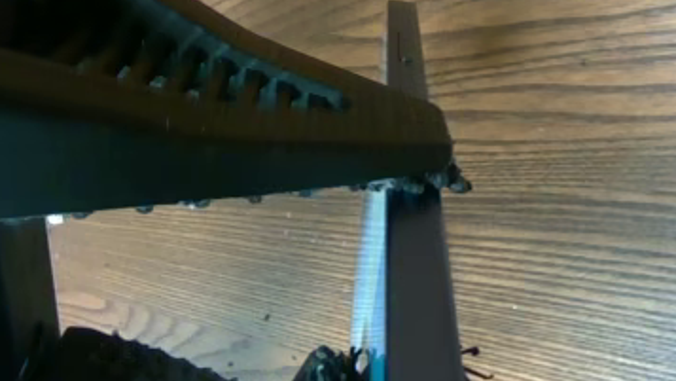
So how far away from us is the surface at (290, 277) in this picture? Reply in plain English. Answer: The surface at (290, 277) sits 0.334 meters from the camera.
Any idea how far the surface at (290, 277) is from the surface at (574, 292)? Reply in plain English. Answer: The surface at (290, 277) and the surface at (574, 292) sit about 0.160 meters from each other.
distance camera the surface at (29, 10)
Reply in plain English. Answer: The estimated depth of the surface at (29, 10) from the camera is 0.086 meters.
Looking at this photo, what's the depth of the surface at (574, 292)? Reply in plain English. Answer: The z-distance from the camera to the surface at (574, 292) is 0.219 meters.
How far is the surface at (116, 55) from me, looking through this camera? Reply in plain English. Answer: The distance between the lens and the surface at (116, 55) is 0.092 meters.
